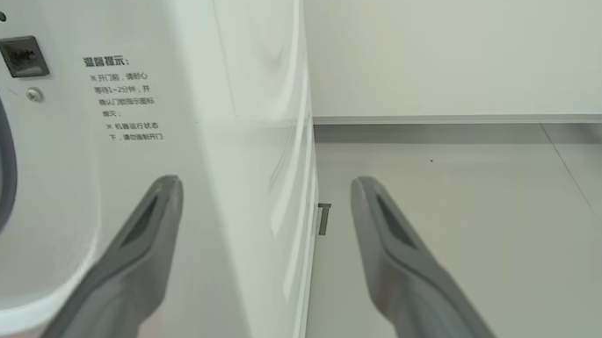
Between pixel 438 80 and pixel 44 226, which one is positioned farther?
pixel 438 80

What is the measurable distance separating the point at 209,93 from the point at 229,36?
59 millimetres

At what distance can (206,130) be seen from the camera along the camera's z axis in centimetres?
22.2

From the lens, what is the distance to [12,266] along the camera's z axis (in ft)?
1.07

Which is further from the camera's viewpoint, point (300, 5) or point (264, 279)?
point (300, 5)

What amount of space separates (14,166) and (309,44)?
68.0cm

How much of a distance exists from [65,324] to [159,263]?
0.074 ft

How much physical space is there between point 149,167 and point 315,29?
0.69 metres

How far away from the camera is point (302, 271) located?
0.59 metres

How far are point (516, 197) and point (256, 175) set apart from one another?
0.67 meters

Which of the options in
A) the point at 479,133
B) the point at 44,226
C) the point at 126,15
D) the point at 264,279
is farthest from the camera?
the point at 479,133

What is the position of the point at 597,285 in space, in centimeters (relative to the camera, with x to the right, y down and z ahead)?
(43.1, 17.2, 67.8)

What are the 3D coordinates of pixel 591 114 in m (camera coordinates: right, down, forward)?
(0.548, -0.105, 0.892)

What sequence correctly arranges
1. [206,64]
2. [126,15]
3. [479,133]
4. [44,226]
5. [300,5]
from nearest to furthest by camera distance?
[126,15], [206,64], [44,226], [300,5], [479,133]

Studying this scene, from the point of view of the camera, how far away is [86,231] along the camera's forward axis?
0.921 feet

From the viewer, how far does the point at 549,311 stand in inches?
25.44

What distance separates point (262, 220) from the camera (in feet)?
1.14

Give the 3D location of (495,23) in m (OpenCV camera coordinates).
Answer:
(0.338, -0.260, 0.816)

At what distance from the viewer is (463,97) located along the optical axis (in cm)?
89.9

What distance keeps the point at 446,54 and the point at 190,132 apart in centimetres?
74.0

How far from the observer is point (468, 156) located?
37.99 inches

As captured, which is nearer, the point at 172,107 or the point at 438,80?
the point at 172,107

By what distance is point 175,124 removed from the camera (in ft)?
0.70
